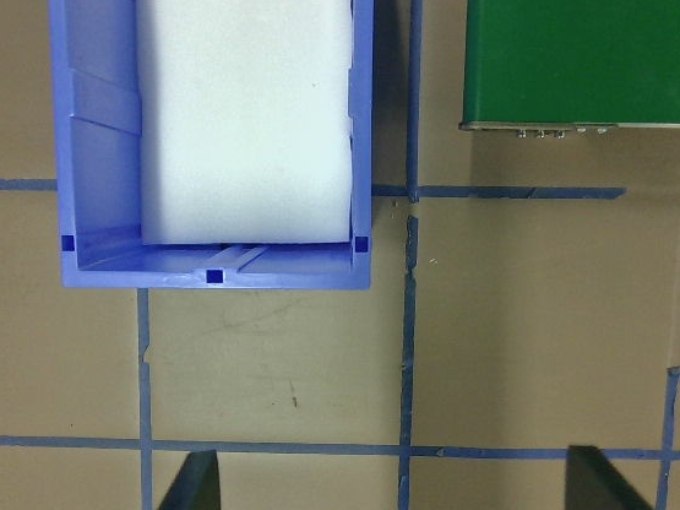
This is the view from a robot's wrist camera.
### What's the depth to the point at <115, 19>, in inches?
Maybe 16 in.

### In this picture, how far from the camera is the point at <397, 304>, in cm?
47 cm.

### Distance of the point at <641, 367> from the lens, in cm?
The depth is 47 cm.

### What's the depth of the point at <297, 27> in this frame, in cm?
About 44 cm.

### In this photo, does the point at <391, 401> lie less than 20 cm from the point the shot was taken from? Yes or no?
No.

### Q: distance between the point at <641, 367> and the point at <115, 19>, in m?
roughly 0.49 m

